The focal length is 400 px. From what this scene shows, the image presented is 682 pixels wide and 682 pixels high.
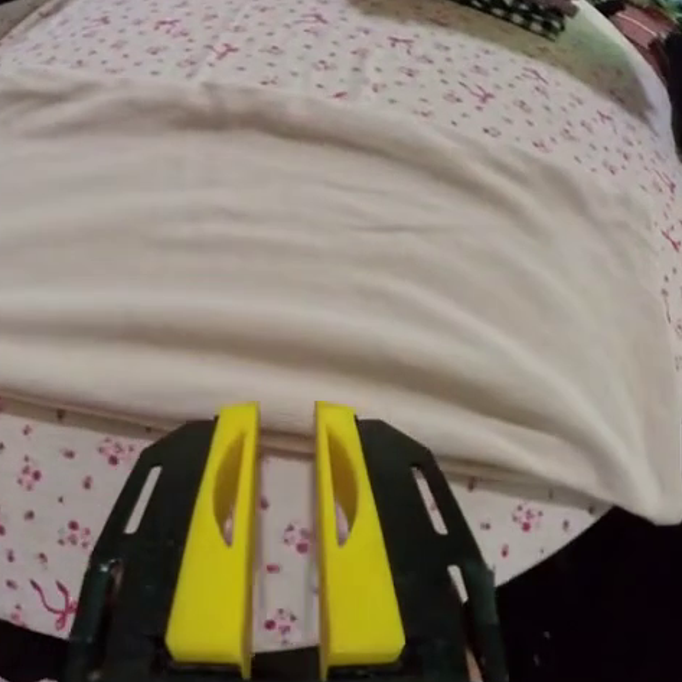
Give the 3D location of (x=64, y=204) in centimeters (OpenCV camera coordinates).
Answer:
(-19.2, -10.7, 24.2)

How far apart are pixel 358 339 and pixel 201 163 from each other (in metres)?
0.17

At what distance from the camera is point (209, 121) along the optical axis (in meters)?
0.28

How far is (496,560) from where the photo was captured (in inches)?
8.47

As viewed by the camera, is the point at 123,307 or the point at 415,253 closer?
the point at 123,307

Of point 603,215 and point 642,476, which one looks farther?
point 603,215

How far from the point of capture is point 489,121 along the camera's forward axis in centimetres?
34.2

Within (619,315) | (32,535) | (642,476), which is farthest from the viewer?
(619,315)

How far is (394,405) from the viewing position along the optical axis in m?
0.23

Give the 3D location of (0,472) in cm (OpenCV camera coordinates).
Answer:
(-20.9, 7.4, 18.2)

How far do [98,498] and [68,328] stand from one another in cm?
10.5

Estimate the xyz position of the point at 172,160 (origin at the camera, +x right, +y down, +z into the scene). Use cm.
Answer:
(-11.7, -13.5, 26.7)

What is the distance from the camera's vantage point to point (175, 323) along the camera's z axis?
22.8cm

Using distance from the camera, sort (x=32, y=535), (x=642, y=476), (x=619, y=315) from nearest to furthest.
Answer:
1. (x=32, y=535)
2. (x=642, y=476)
3. (x=619, y=315)

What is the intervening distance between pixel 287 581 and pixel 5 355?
221 millimetres

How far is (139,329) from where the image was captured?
0.22 m

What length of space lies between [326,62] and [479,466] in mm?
362

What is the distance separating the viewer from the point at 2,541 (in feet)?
0.55

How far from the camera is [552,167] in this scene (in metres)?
0.33

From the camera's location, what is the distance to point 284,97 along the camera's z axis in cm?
31.2

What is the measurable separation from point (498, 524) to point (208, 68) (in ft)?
1.40

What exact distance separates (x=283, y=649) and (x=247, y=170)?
311mm

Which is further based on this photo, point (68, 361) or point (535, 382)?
point (535, 382)
